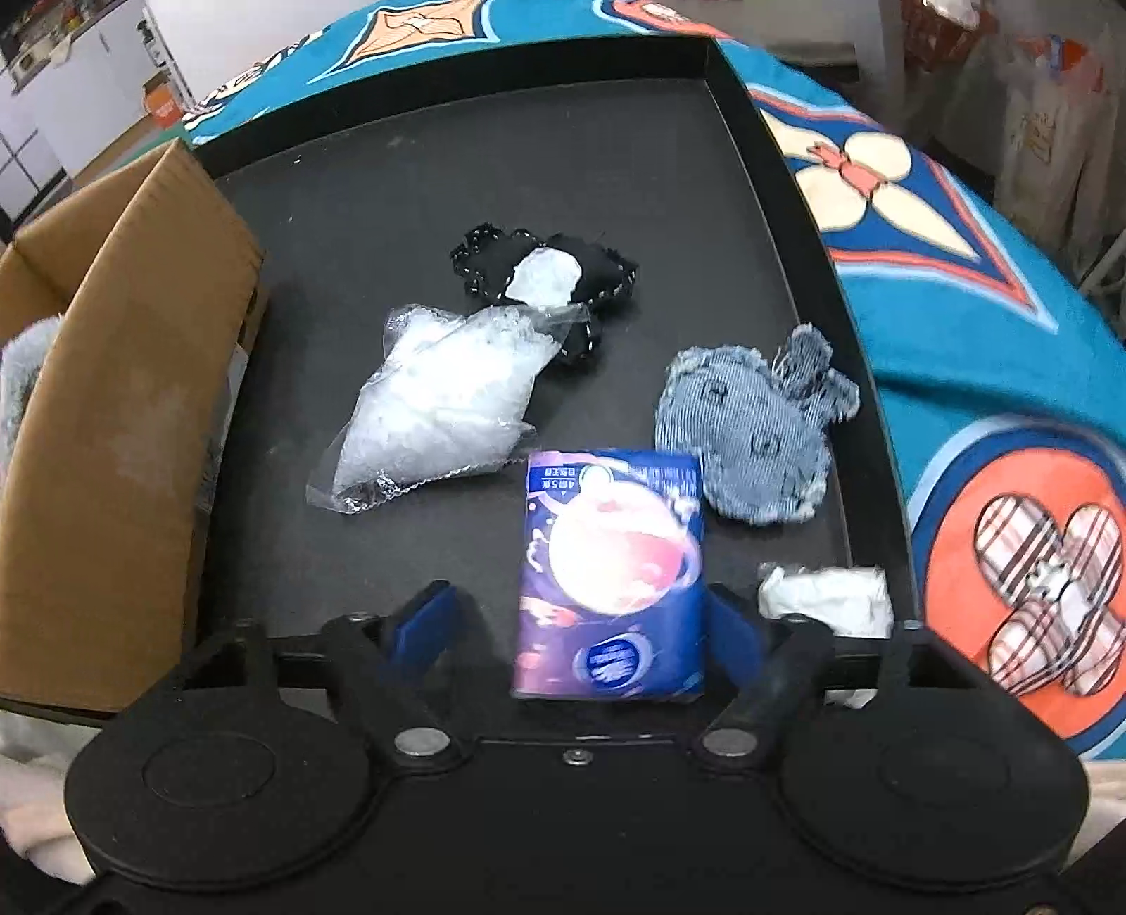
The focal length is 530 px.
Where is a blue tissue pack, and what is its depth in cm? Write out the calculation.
Position in the image: (611, 589)
Endpoints: (522, 574), (700, 575)
Size in pixels = sqrt((700 - 522)^2 + (575 - 574)^2) = 178 px
Real size ≈ 4.3 cm
Depth = focal length * real size / size in pixels = 530 * 4.3 / 178 = 12.8 cm
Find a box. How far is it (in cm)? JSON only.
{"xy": [150, 264], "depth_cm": 11.8}
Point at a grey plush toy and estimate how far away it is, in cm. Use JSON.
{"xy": [752, 421], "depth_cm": 14.9}
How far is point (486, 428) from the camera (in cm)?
15.0
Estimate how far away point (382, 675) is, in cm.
7.4
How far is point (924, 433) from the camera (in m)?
0.165
